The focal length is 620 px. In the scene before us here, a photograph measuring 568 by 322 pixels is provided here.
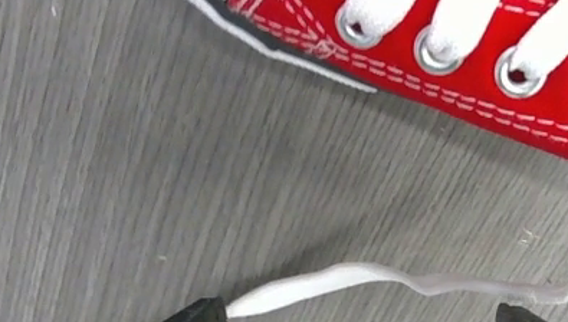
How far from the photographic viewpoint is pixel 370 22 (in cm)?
12.1

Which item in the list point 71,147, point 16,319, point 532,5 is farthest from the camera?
point 16,319

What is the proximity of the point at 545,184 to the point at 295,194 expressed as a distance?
0.073 metres

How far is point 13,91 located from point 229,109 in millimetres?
64

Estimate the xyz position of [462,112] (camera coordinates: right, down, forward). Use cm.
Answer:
(3.7, -1.0, 12.7)

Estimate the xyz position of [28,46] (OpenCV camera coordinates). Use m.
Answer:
(-0.071, -0.031, 0.191)

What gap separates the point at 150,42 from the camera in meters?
0.183

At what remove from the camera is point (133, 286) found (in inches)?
8.26

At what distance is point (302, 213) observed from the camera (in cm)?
19.0

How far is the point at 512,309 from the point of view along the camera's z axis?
123mm

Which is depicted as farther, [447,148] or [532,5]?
[447,148]

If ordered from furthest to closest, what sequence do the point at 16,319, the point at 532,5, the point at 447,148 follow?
the point at 16,319
the point at 447,148
the point at 532,5

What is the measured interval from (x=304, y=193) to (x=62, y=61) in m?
0.078

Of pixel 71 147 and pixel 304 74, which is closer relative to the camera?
pixel 304 74

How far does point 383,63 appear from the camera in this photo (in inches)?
5.01

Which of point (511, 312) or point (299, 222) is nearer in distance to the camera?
point (511, 312)

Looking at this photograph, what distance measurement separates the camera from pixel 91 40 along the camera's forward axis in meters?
0.186

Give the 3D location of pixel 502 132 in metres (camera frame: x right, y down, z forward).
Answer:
(0.046, -0.006, 0.127)

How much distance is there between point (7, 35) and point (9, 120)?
0.025 m

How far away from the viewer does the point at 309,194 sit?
18.7 cm

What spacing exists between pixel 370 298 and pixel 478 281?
35 millimetres

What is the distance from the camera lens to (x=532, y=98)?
0.117 meters
